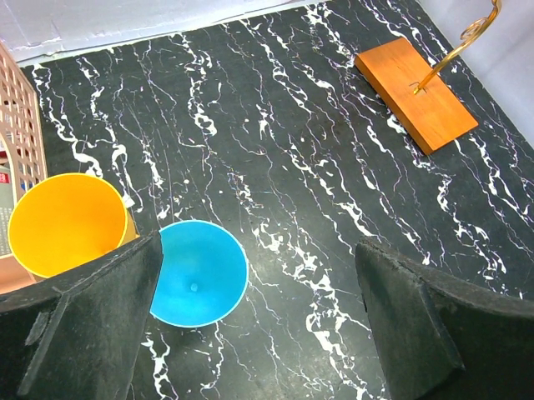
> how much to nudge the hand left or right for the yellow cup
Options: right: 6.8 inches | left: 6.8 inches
left: 6.8 inches
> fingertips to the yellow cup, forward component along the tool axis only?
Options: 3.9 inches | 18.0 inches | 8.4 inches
3.9 inches
